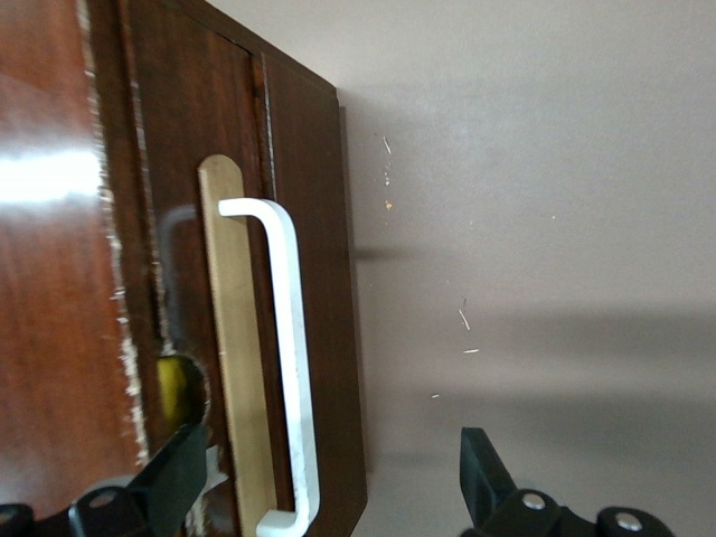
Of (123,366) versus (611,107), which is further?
(611,107)

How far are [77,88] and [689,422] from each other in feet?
1.226

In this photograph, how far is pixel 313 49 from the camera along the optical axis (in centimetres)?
33.4

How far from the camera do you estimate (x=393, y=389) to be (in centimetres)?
34.8

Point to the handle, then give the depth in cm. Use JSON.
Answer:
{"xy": [294, 358], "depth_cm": 19.2}

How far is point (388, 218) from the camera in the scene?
13.06 inches

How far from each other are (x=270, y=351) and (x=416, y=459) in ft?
0.619

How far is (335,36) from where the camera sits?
327 millimetres

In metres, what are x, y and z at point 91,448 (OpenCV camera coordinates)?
(-0.106, 0.068, 0.168)

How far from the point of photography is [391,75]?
0.317 meters

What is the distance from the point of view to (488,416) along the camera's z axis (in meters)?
0.325

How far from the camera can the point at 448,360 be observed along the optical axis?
1.083 feet

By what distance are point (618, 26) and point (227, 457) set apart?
329 mm

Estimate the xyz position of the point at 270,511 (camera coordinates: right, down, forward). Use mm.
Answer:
(-47, 122, 219)

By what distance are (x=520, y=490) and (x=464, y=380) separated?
22.3cm

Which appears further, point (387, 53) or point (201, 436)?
point (387, 53)

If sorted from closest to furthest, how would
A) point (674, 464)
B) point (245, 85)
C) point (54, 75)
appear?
point (54, 75) < point (245, 85) < point (674, 464)

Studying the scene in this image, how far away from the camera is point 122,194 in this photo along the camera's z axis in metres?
0.152
